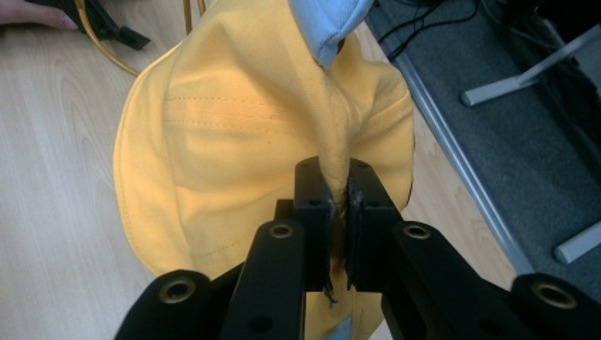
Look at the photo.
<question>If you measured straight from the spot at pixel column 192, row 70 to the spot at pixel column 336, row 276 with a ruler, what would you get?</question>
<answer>10.2 cm</answer>
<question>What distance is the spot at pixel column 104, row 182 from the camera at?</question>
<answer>36.4 cm</answer>
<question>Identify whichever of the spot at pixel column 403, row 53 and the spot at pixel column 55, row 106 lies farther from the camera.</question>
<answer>the spot at pixel column 403, row 53</answer>
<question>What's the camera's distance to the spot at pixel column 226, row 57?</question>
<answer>12.2 cm</answer>
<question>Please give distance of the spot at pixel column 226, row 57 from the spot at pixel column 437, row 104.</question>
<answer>139.4 cm</answer>
